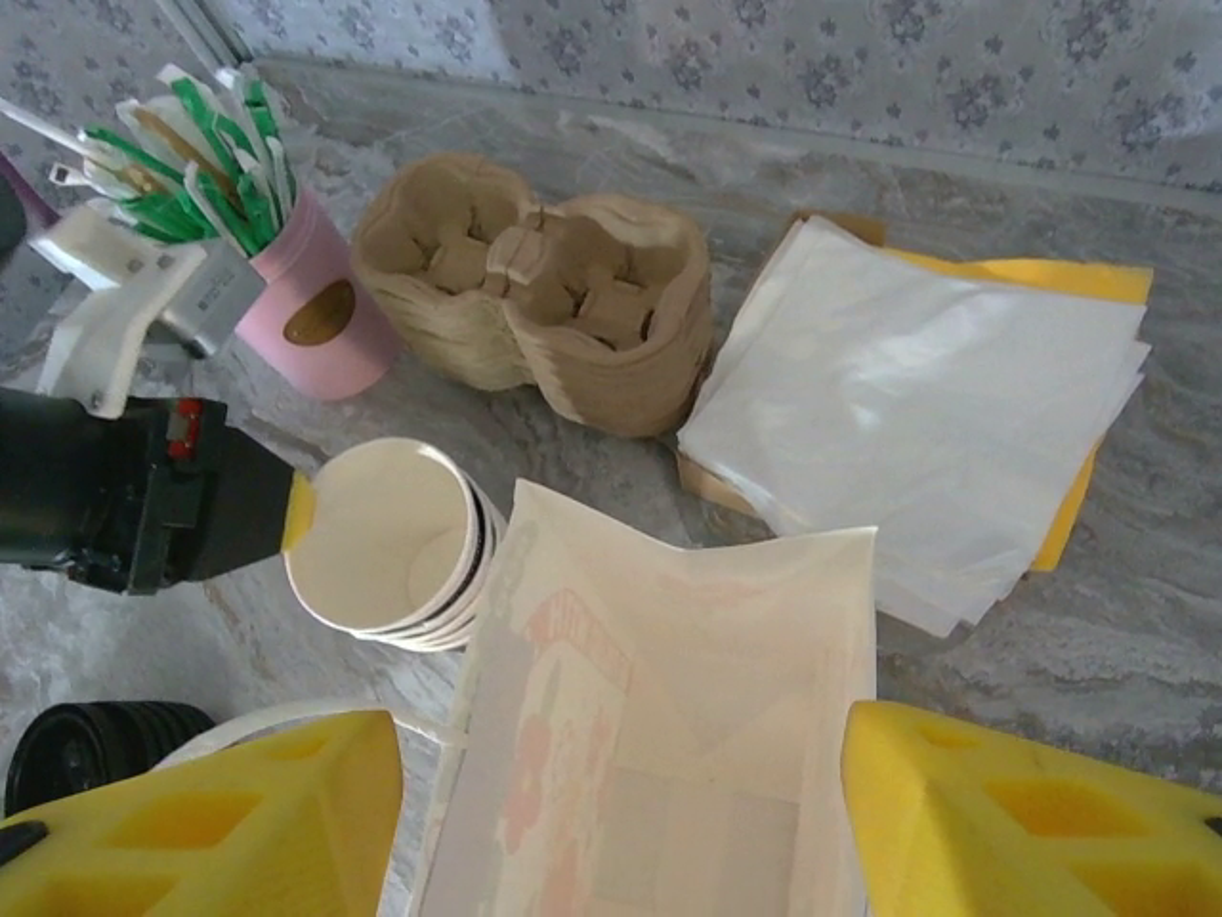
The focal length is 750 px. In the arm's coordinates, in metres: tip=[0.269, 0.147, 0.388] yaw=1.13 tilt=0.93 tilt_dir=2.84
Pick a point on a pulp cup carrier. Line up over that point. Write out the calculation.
Pulp cup carrier: at (535, 285)
Going straight down, the gripper lands at: (739, 822)
Gap right in the picture ≈ -0.087 m
Gap up in the picture ≈ 0.278 m
Picture right, in the arm's axes = (cos(yaw), sin(yaw)) = (cos(1.13), sin(1.13)) = (0.427, 0.904)
Picture up, in the arm's axes = (-sin(yaw), cos(yaw)) = (-0.904, 0.427)
Move = gap right × picture right + gap up × picture up = -0.087 × (0.427, 0.904) + 0.278 × (-0.904, 0.427) = (-0.288, 0.040) m
Goal = tip + move = (0.269, 0.147) + (-0.288, 0.040) = (-0.019, 0.187) m
Distance to move = √((-0.288)² + 0.040²) = 0.291 m
Lined up before moving (within 0.02 m)? 0.291 ≥ 0.02, so no
